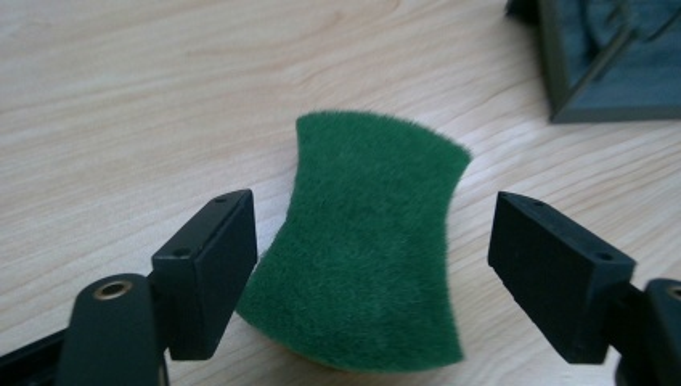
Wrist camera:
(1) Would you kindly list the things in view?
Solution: A green sponge, two black gripper fingers, a light wood-grain surface and part of a dark object are in view.
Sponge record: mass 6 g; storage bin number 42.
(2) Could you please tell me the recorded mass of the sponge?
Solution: The recorded mass of the sponge is 6 g.
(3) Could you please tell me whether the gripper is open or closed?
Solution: The gripper is open.
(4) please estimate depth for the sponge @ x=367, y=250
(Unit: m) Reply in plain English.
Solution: Looking through the camera, the sponge @ x=367, y=250 is about 0.140 m away.
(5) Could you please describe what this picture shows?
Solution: A green sponge with inward-curving sides lies on a light wood-grain surface between the two black fingers of a gripper, with part of a dark object in the top right corner.
